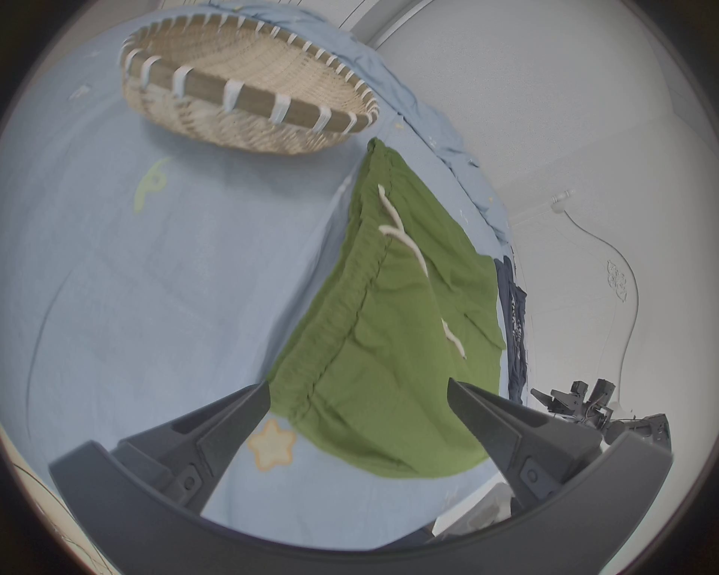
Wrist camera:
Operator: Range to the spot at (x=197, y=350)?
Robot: 3.7 inches.
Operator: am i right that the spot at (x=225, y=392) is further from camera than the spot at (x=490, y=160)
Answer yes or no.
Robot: No.
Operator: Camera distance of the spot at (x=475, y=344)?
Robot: 12.6 inches.
